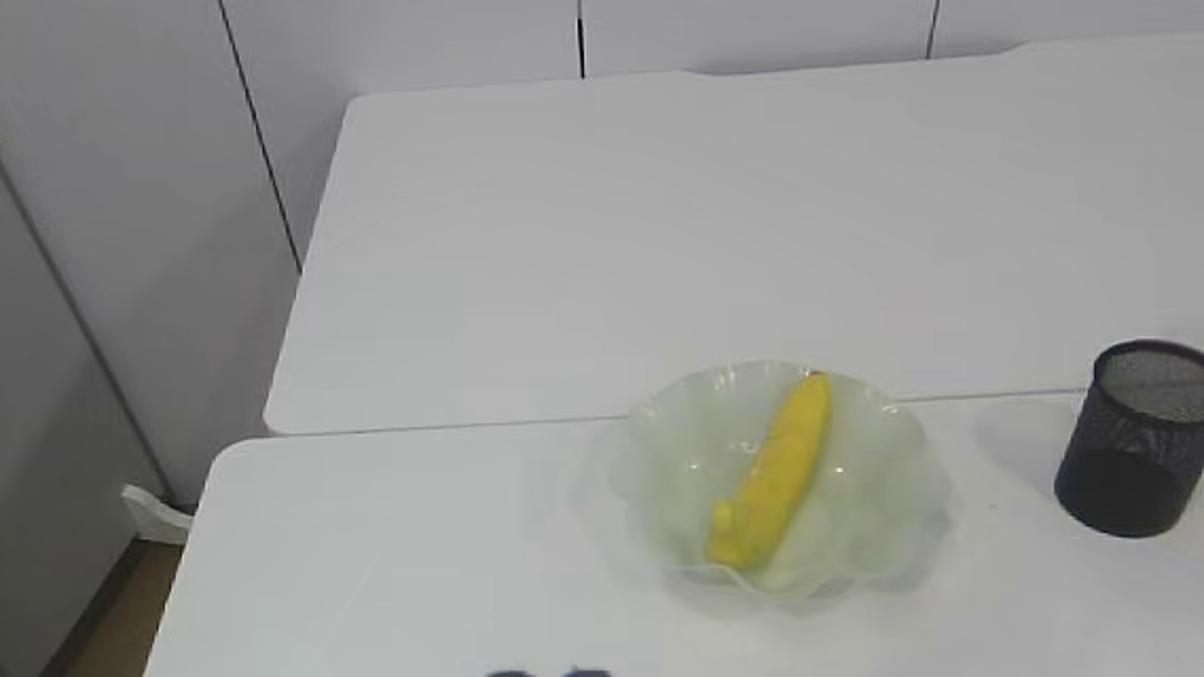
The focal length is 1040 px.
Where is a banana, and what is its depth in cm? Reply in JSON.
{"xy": [771, 470], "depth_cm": 70.1}
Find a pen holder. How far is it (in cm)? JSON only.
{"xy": [1135, 441], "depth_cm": 64.5}
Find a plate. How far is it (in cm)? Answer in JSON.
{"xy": [676, 487], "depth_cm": 73.8}
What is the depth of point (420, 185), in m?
1.095
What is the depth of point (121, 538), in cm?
164.5
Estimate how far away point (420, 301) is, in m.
0.951
